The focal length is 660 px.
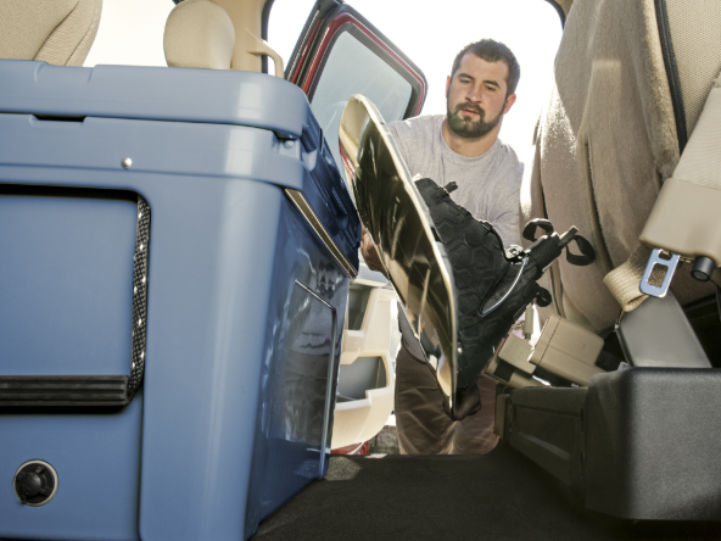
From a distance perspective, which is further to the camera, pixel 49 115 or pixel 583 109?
pixel 583 109

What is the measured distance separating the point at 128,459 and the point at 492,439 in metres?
1.79

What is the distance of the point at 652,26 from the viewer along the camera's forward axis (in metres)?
0.64

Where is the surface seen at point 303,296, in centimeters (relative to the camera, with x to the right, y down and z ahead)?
(-7, 3, 94)

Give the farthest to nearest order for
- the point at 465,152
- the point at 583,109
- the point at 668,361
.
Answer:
1. the point at 465,152
2. the point at 583,109
3. the point at 668,361

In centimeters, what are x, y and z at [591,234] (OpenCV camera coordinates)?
(37, -6, 102)

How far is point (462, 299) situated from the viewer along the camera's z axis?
1.03 metres

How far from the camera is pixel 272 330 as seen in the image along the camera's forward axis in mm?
767

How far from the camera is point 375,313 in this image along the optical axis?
2.62 metres

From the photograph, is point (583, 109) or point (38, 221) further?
point (583, 109)

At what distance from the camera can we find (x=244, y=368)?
72 centimetres

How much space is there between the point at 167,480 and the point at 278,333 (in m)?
0.18

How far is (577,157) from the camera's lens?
97cm

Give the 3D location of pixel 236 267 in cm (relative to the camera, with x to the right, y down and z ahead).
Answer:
(-12, -1, 71)

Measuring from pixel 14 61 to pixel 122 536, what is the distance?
0.50 meters

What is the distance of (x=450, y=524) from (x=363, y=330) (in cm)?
171

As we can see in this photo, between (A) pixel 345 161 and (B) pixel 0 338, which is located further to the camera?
(A) pixel 345 161

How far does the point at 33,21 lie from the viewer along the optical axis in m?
1.10

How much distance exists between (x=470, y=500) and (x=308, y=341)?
327mm

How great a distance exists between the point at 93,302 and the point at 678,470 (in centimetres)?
61

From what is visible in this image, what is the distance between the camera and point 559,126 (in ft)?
3.42

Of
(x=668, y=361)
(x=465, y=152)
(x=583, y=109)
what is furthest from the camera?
(x=465, y=152)

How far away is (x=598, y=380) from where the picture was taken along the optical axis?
712 millimetres
